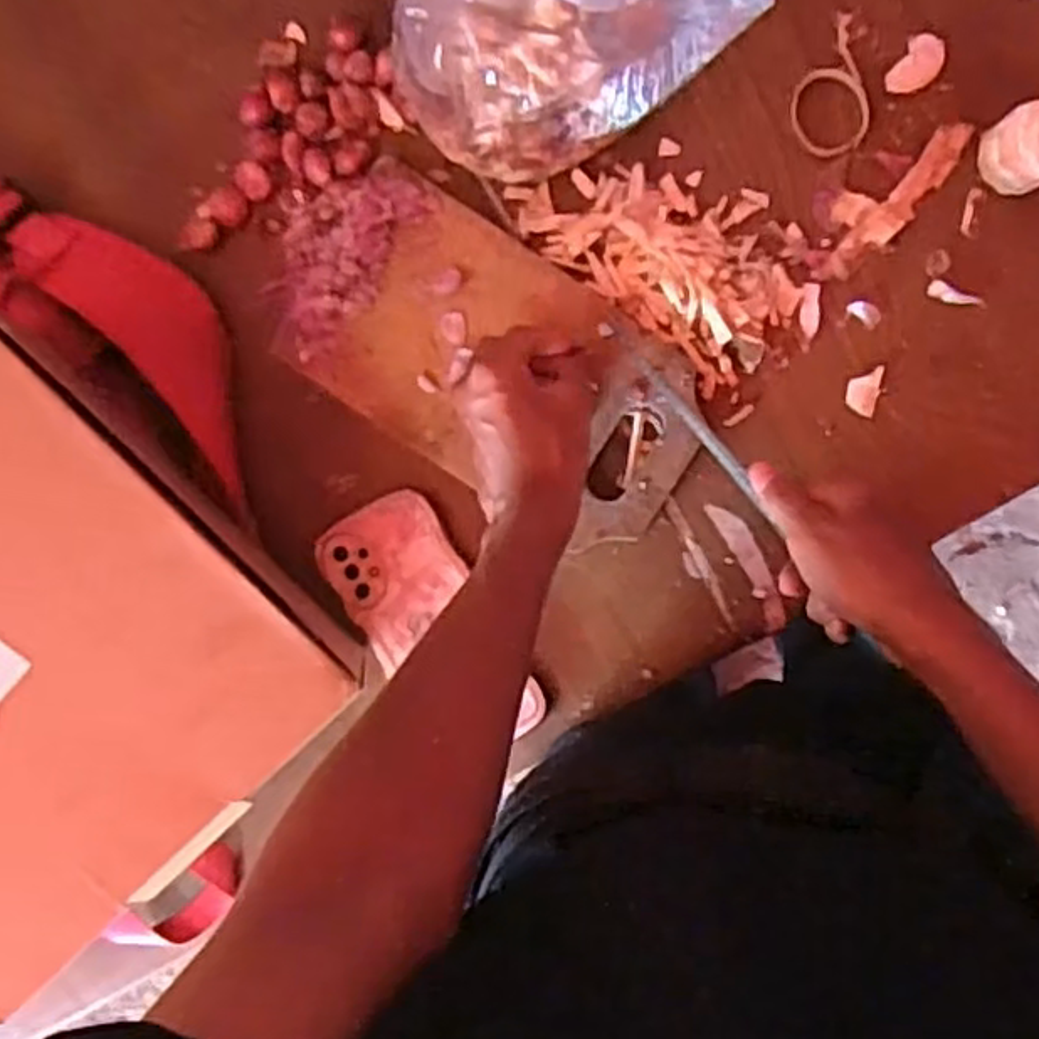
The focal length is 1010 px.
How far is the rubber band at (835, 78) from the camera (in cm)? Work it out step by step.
Edge pixels: (835, 19), (862, 146)
Physical span ≈ 7.5 cm
Span in the image = √((862 - 835)² + (146 - 19)²) = 130 px
Distance = focal length · physical span / span in the image = 1010 · 7.5 / 130 = 58.3 cm
